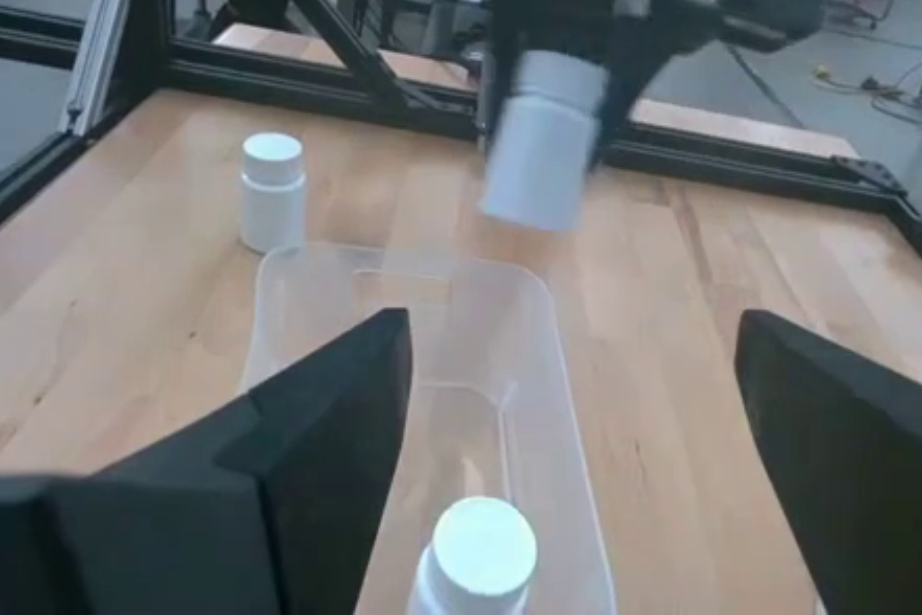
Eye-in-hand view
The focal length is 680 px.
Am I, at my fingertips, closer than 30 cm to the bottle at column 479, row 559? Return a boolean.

true

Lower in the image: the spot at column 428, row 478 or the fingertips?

the spot at column 428, row 478

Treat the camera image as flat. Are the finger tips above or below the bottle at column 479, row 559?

above

